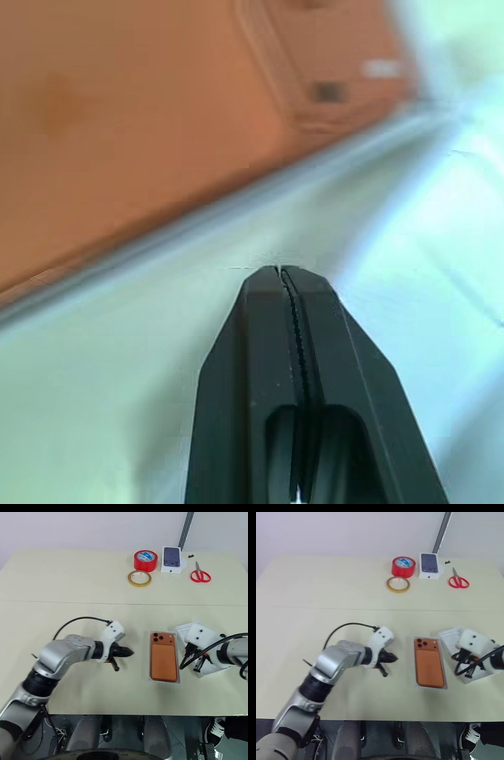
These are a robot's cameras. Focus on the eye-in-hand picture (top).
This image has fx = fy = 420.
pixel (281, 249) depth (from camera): 5.2 inches
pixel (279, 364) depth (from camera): 2.5 inches
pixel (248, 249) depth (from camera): 5.1 inches
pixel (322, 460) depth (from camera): 2.4 inches
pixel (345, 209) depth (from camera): 5.5 inches
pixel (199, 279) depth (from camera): 4.9 inches
